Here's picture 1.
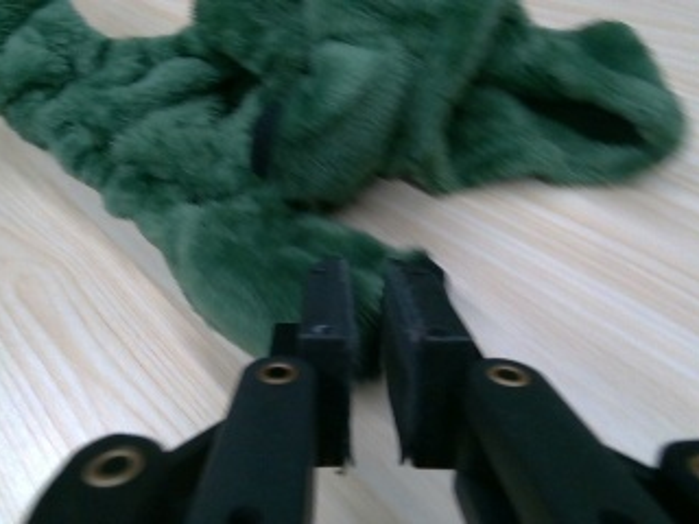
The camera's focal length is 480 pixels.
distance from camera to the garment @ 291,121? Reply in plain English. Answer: It's about 0.158 m away.
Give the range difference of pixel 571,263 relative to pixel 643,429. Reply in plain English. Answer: Pixel 571,263 is farther by 0.031 m.
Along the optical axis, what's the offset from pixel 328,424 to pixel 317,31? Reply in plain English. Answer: 0.090 m farther.
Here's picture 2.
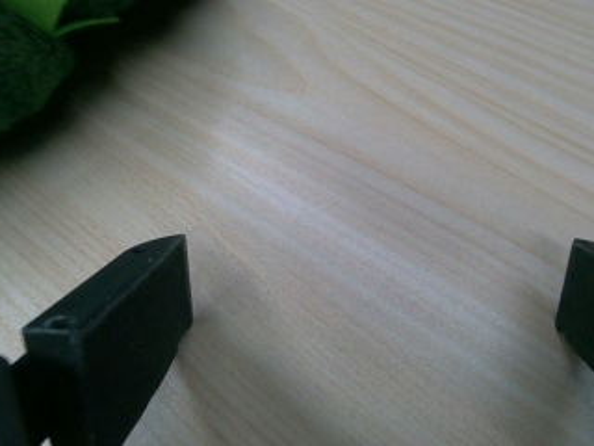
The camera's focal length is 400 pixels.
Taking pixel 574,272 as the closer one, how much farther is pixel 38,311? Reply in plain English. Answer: Depth difference is 0.032 m.
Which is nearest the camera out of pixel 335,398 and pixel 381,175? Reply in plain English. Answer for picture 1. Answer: Looks like pixel 335,398.
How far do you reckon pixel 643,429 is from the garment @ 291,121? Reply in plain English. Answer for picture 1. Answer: Just about 0.141 m.
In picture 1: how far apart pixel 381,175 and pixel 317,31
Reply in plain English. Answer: I'd say 0.059 m.
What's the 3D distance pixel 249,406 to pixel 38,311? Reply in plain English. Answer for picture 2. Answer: Around 0.059 m, point to point.
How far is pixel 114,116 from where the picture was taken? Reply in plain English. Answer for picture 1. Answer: I'd estimate 0.175 m.
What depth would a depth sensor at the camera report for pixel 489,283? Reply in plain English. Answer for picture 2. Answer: Roughly 0.100 m from the viewpoint.
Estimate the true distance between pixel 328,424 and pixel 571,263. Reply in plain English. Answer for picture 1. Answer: My estimate is 0.128 m.
